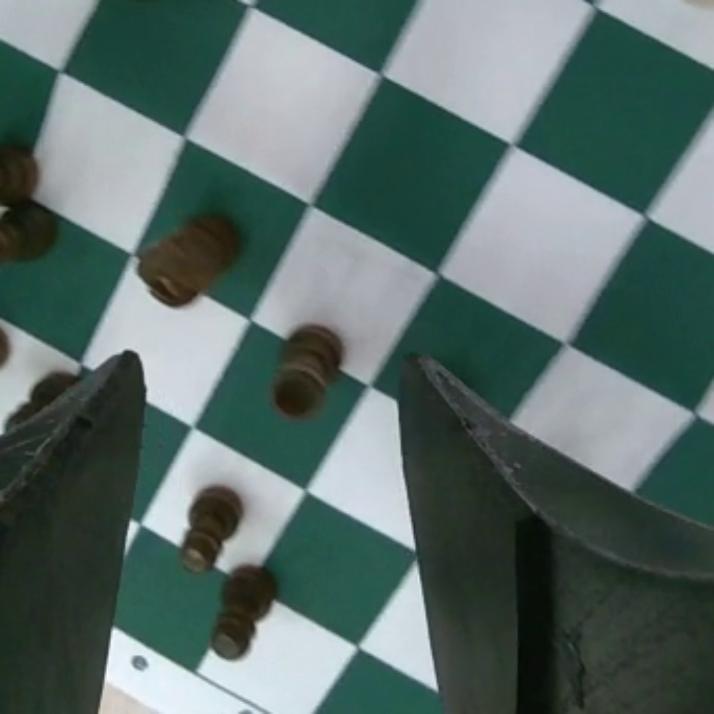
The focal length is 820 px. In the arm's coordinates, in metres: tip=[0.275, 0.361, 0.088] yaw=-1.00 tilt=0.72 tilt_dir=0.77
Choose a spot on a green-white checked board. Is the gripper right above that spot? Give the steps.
Green-white checked board: at (485, 155)
Where the gripper would land: (320, 293)
Gap right in the picture ~ 0.041 m
Gap up in the picture ~ 0.038 m
Picture right, in the arm's axes = (cos(yaw), sin(yaw)) = (cos(-1.00), sin(-1.00)) = (0.540, -0.841)
Picture up, in the arm's axes = (-sin(yaw), cos(yaw)) = (0.841, 0.540)
Move = gap right * picture right + gap up * picture up = 0.041 * (0.540, -0.841) + 0.038 * (0.841, 0.540) = (0.054, -0.014) m
New position = tip + move = (0.275, 0.361) + (0.054, -0.014) = (0.329, 0.347) m
Length of the move = sqrt(0.054**2 + (-0.014)**2) = 0.056 m
Lined up (within 0.02 m)? 0.056 >= 0.02, so no
